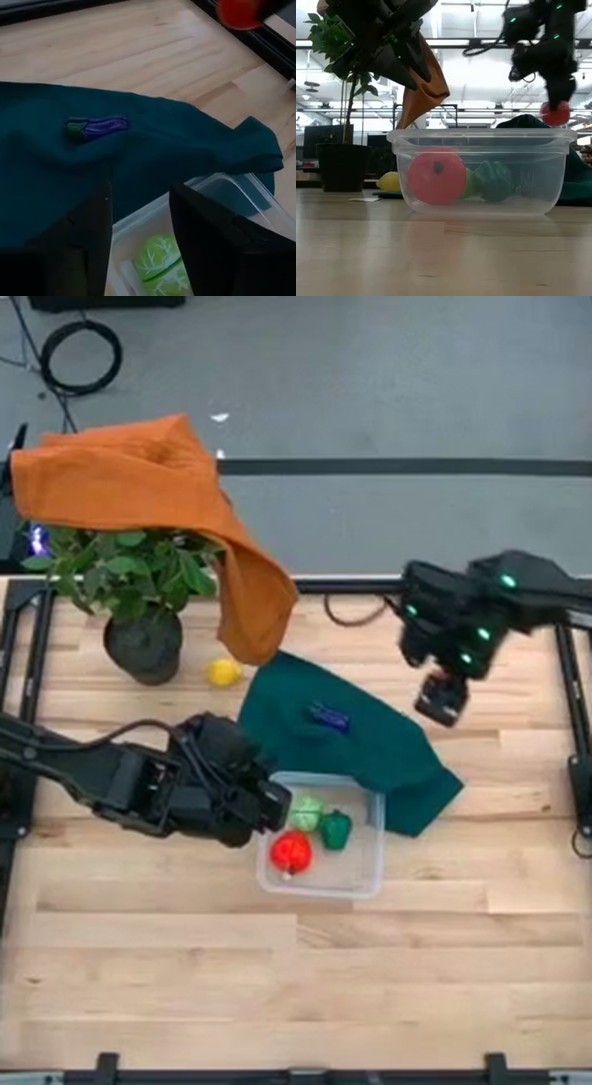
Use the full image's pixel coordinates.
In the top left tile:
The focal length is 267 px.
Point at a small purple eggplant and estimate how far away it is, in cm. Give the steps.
Pixel: (98, 124)
Edge pixels: (67, 130), (127, 127)
Span in the image = sqrt((127 - 67)^2 + (130 - 127)^2) = 60 px
Real span ≈ 6.7 cm
Depth = focal length * real span / span in the image = 267 * 6.7 / 60 = 29.8 cm
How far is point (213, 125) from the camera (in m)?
0.368
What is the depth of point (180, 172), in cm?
23.4
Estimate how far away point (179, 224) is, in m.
0.094
